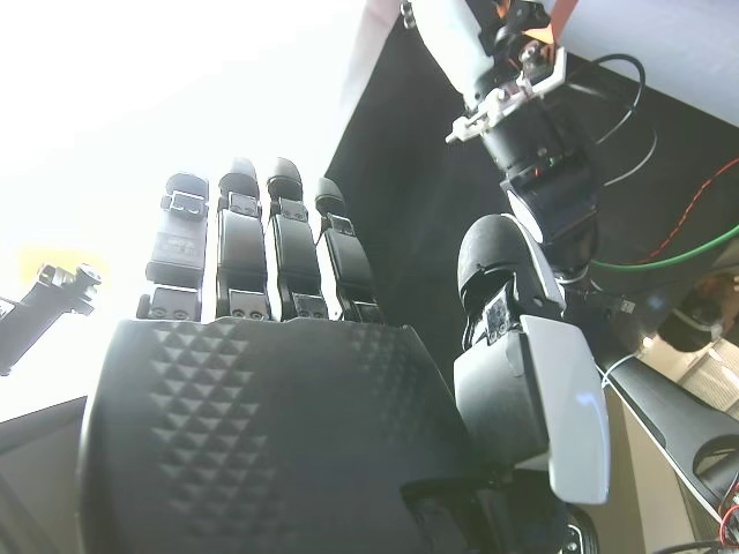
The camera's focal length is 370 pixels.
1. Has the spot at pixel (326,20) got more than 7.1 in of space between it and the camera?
yes
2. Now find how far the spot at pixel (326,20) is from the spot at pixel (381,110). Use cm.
19.7 cm
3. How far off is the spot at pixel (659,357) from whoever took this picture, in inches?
101.7 in
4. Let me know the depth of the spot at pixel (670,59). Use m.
0.481 m
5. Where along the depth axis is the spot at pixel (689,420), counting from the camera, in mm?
391 mm
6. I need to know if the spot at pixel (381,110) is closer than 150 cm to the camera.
yes
